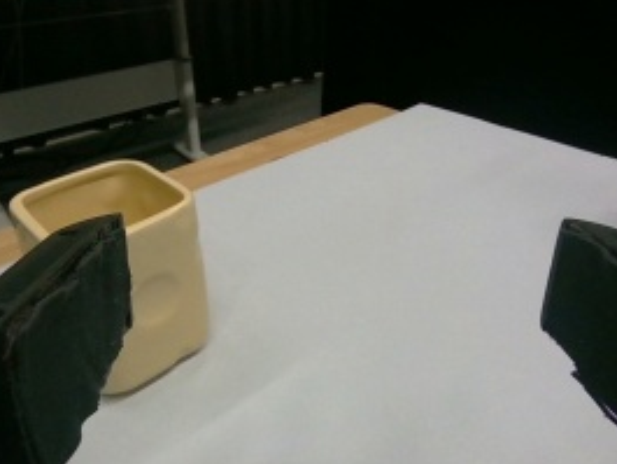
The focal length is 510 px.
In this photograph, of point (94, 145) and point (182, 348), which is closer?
point (182, 348)

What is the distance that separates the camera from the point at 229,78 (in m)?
2.520

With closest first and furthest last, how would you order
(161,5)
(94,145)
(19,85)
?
(19,85), (161,5), (94,145)

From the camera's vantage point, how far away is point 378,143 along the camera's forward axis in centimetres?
62.5

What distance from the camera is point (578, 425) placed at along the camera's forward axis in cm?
29.3

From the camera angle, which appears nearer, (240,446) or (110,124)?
(240,446)

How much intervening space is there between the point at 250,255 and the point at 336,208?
10.9 centimetres

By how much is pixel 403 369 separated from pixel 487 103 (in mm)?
1040

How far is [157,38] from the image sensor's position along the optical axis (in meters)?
1.979

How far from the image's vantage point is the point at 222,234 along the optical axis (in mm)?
448

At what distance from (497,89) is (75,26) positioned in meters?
1.432

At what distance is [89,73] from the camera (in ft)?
6.072

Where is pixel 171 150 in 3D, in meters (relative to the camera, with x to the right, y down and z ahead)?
(-0.580, -0.344, 2.108)

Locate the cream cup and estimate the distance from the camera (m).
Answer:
(168, 290), 0.282 m

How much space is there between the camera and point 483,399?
30.6 cm

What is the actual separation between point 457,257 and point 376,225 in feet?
0.262

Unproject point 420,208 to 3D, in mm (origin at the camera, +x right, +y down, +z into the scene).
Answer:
(108, -23, 494)

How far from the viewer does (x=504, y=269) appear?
0.416 metres
